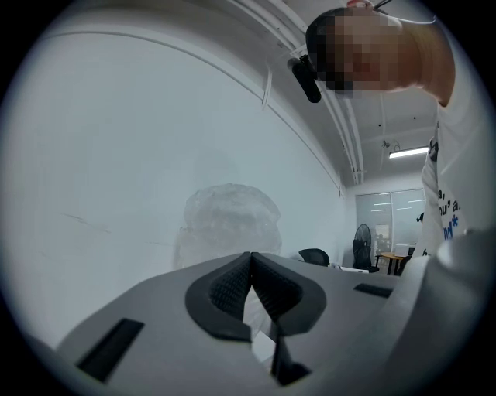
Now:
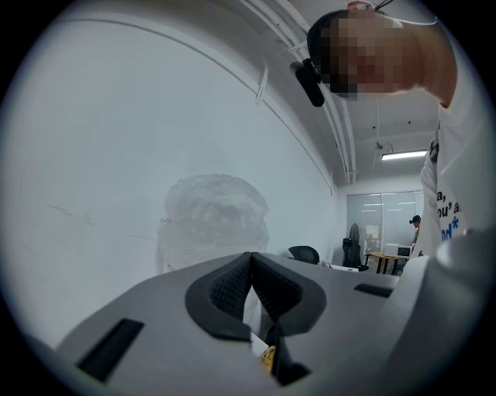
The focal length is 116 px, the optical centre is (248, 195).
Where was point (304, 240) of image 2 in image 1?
[313, 243]
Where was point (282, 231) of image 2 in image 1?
[292, 234]
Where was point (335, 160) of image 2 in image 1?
[343, 160]
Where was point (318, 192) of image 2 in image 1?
[327, 193]
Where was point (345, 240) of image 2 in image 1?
[355, 241]
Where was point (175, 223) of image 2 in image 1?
[196, 231]
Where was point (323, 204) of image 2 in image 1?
[332, 206]
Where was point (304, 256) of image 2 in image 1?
[314, 259]
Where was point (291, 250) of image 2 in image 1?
[301, 253]
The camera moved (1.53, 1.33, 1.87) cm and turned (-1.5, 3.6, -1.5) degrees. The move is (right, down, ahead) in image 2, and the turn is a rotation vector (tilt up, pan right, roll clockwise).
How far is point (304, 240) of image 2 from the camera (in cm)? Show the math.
In image 1: (313, 243)
Lens distortion: too large to triangulate
Depth ≈ 108.0 cm
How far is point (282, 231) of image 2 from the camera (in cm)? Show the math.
In image 1: (292, 234)
Lens distortion: small
Corrected for the turn = (292, 234) rotated by (1.5, -3.6, 1.5) degrees = (283, 231)
Shift in x = 283 − 282 = 1 px, too small to triangulate
Depth ≈ 79.1 cm
